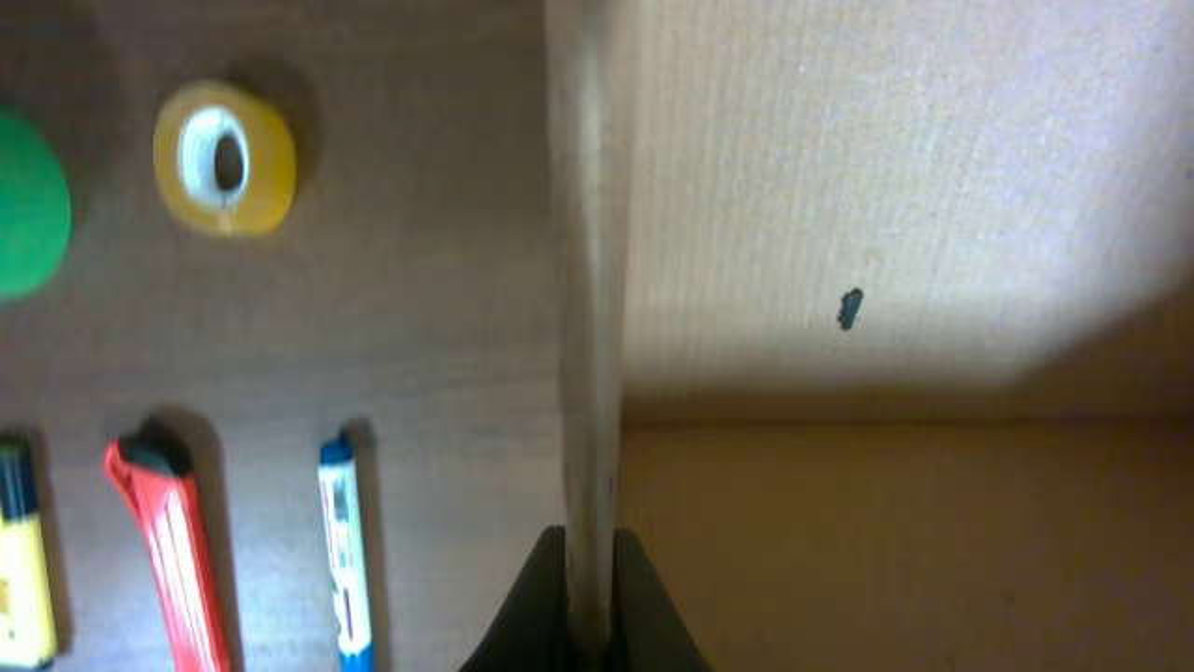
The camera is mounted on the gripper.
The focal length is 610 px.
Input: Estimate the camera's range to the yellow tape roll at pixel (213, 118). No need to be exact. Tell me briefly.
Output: Along the camera's viewing axis, the yellow tape roll at pixel (213, 118) is 24 cm out.
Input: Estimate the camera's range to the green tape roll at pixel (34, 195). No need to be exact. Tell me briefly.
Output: Along the camera's viewing axis, the green tape roll at pixel (34, 195) is 26 cm out.
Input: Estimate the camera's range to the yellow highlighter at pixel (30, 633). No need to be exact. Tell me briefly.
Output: Along the camera's viewing axis, the yellow highlighter at pixel (30, 633) is 29 cm out.
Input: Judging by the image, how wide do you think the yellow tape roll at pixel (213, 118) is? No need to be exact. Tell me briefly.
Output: Edge to edge, the yellow tape roll at pixel (213, 118) spans 5 cm.
